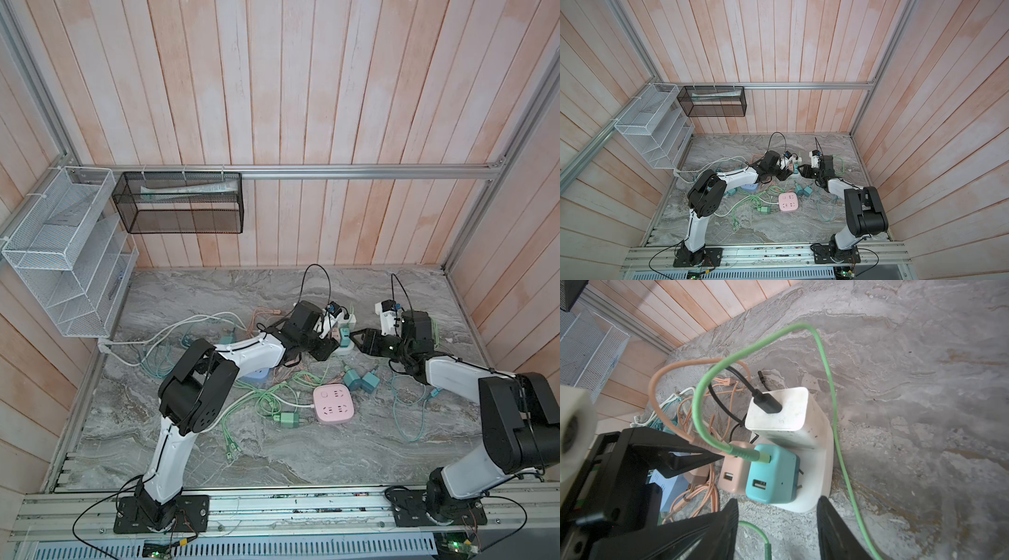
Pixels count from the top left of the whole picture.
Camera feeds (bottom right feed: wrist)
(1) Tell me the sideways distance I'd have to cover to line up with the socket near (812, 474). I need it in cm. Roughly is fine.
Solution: right 4
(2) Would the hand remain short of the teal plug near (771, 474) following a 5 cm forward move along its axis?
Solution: no
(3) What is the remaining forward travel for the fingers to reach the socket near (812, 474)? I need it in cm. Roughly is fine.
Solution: 4
